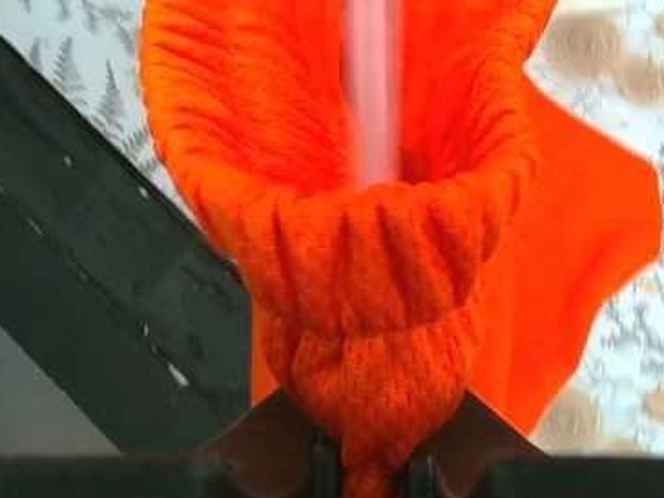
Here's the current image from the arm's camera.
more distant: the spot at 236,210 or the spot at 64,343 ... The spot at 64,343.
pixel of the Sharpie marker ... Not found.
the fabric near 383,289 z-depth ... 8.2 cm.
